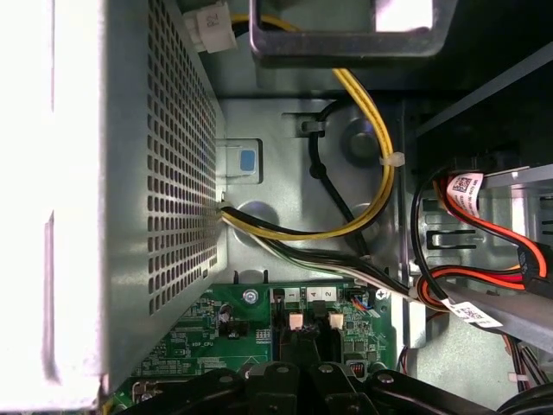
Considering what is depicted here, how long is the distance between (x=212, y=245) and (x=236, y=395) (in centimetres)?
6.7

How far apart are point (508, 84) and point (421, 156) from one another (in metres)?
0.07

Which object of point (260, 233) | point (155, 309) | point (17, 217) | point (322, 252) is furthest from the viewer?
point (322, 252)

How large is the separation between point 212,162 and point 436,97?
0.456 ft

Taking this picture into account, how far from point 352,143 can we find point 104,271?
17.8 centimetres

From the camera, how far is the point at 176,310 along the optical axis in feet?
0.29

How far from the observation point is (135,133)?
0.06 meters

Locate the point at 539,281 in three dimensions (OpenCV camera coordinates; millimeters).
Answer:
(91, 24, 117)

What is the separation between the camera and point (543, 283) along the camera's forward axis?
11.6cm

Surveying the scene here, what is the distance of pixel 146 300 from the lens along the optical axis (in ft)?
0.21

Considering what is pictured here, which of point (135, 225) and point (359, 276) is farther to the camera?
point (359, 276)

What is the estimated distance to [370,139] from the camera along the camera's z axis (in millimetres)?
205

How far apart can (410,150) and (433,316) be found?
0.10 m

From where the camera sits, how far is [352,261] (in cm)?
18.8

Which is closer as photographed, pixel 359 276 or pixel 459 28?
pixel 459 28

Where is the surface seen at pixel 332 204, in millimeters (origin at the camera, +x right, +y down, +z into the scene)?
(34, -5, 203)

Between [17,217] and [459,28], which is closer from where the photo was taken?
[17,217]

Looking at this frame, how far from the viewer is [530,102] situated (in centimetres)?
11.2

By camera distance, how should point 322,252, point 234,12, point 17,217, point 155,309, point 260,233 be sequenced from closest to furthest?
point 17,217 < point 155,309 < point 234,12 < point 260,233 < point 322,252

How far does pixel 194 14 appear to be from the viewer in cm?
11.3

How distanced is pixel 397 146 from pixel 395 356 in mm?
123

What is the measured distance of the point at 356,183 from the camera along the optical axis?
0.20m

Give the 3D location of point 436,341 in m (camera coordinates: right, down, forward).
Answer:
(0.099, 0.079, 0.208)
